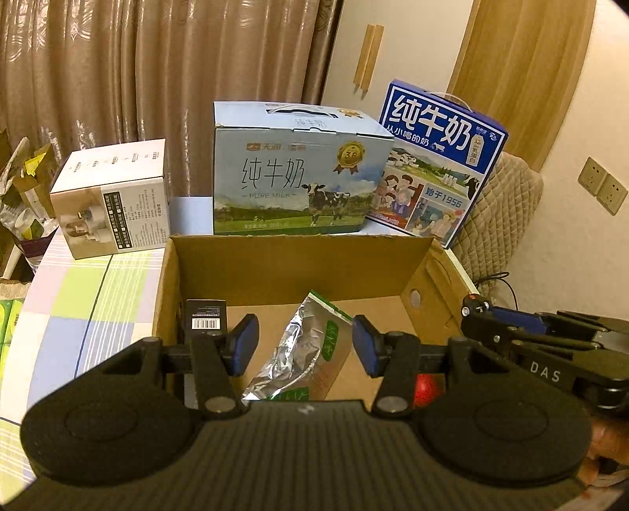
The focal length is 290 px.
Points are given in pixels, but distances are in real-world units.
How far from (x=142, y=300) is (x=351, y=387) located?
301 millimetres

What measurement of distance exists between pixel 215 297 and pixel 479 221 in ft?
2.126

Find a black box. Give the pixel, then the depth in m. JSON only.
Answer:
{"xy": [206, 316], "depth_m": 0.272}

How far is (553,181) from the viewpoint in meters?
0.647

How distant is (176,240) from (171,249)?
0.014 metres

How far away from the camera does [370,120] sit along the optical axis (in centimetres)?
45.6

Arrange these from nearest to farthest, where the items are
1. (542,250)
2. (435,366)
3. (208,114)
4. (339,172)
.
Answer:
(435,366)
(339,172)
(542,250)
(208,114)

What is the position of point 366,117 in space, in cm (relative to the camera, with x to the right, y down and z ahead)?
(10.1, -22.3, 46.2)

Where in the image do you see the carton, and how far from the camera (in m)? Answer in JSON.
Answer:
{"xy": [220, 251], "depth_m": 0.309}

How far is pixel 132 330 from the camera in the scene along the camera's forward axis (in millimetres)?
315

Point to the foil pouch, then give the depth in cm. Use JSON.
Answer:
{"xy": [299, 353], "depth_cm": 30.9}

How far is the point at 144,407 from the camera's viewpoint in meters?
0.051

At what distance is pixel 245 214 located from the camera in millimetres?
435

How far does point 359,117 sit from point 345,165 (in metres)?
0.099

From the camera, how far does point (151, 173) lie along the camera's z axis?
1.150ft

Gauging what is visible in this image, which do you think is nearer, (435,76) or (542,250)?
(435,76)

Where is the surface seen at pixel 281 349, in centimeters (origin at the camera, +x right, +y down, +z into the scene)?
(-3.0, 11.8, 31.7)

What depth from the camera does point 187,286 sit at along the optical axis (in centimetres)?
32.1

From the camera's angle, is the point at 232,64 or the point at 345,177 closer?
the point at 345,177

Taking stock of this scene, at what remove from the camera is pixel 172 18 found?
814 millimetres
